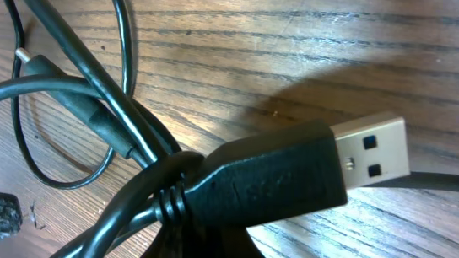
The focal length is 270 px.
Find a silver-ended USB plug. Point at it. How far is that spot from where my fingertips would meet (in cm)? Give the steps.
Where the fingertips would meet: at (210, 205), depth ≈ 9.5 cm
Silver-ended USB plug: at (369, 136), depth ≈ 6.5 cm
Ahead = object depth − fingertip depth = 6.5 − 9.5 = -3.0 cm
Right of the fingertips ≈ 3.8 cm
Down from the fingertips ≈ -2.7 cm
Straight-line distance = √(ahead² + right² + down²) = √((-3.0)² + 3.8² + (-2.7)²) = 5.5 cm
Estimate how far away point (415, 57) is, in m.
0.08
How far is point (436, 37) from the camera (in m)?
0.07
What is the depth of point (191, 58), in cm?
11.5
